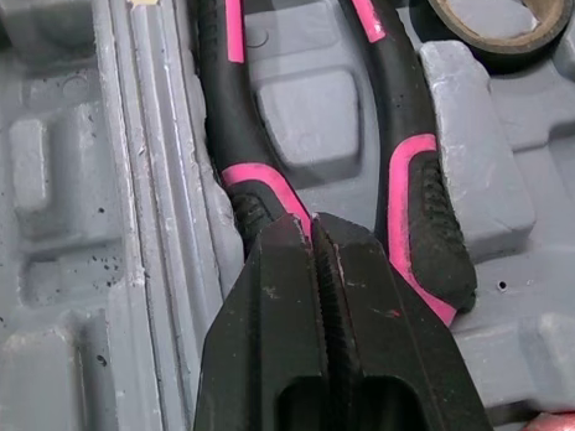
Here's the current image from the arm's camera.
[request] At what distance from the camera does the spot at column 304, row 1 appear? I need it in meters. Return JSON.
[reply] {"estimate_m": 0.130}
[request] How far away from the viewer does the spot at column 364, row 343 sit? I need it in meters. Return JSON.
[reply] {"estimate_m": 0.062}
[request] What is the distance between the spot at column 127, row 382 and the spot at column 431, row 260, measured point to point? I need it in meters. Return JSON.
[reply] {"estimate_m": 0.064}
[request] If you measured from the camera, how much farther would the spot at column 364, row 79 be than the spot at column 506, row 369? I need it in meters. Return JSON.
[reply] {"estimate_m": 0.023}
